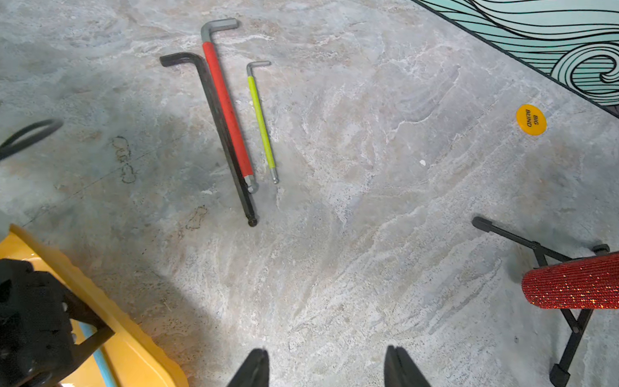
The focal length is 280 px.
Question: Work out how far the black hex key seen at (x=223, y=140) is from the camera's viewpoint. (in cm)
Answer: About 33.7 cm.

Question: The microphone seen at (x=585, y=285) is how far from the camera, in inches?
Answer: About 9.2 in.

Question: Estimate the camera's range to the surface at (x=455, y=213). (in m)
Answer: About 0.363 m.

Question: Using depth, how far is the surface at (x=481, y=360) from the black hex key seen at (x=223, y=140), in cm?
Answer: About 38.1 cm.

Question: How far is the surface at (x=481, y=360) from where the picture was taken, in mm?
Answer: About 313 mm.

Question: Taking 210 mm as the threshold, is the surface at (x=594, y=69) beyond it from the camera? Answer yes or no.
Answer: Yes.

